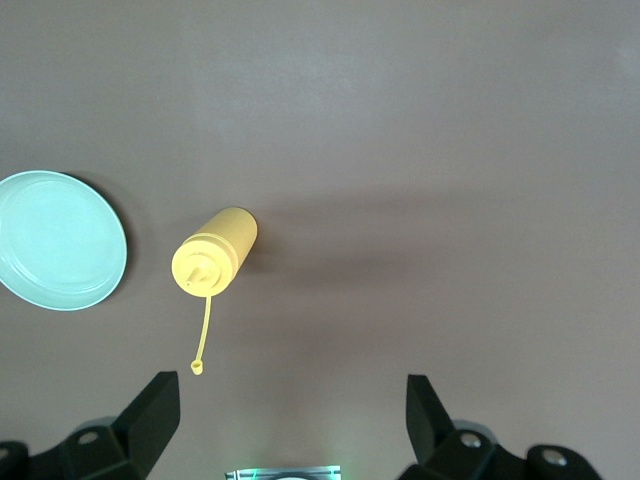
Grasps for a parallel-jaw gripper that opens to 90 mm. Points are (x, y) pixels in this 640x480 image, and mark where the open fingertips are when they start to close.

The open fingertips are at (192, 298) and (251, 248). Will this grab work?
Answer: Yes

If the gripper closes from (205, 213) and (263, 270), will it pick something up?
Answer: No

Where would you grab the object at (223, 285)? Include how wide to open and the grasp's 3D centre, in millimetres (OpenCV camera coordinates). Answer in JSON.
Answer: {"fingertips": [[176, 235], [238, 285]], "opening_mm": 83, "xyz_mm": [-120, 20, 407]}

